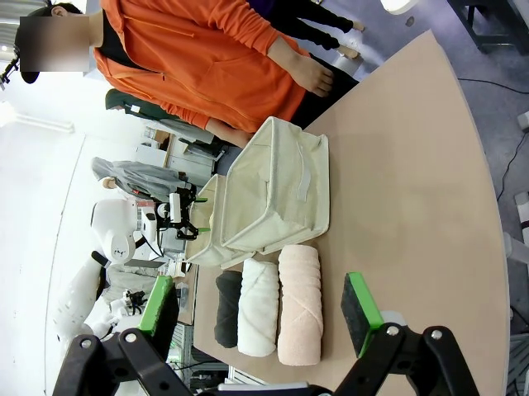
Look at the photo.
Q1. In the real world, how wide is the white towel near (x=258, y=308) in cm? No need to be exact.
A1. Around 9 centimeters.

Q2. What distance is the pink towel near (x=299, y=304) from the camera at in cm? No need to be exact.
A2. Around 49 centimeters.

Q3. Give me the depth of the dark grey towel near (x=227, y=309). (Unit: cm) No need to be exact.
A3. Around 76 centimeters.

